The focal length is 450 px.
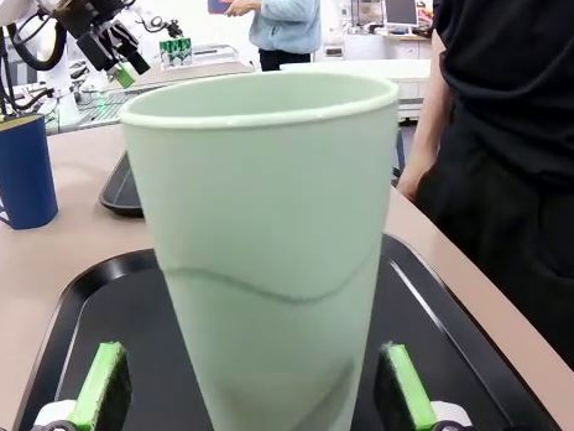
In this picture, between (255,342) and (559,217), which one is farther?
(559,217)

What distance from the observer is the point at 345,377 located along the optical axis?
0.160 metres

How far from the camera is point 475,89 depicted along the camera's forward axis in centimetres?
38.8

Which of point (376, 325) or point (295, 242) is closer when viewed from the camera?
point (295, 242)

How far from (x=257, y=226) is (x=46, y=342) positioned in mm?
215

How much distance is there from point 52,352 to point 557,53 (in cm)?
43.3

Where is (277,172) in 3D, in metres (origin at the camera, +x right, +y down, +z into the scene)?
(-0.002, -0.010, 0.106)

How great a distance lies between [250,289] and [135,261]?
0.827 ft

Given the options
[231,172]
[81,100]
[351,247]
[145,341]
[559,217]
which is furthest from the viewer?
[81,100]

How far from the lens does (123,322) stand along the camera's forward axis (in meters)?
0.292

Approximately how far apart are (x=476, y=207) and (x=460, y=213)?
2.4 cm

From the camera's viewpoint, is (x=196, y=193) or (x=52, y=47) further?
(x=52, y=47)

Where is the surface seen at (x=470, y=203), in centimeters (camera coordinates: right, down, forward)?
(18.4, -1.2, 42.4)

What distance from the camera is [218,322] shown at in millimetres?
137

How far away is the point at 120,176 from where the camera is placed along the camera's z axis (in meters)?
0.556

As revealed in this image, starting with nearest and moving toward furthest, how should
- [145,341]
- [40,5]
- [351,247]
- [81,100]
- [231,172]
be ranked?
[231,172], [351,247], [145,341], [40,5], [81,100]

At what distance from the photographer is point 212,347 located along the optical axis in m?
0.144

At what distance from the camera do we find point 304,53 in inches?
82.29

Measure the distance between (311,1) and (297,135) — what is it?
2.041 metres

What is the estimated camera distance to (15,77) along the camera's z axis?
2101 mm

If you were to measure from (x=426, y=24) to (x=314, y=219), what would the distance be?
168.08 inches

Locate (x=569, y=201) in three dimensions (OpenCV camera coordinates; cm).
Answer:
(24.9, -1.4, 33.9)

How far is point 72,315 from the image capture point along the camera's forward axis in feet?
0.957
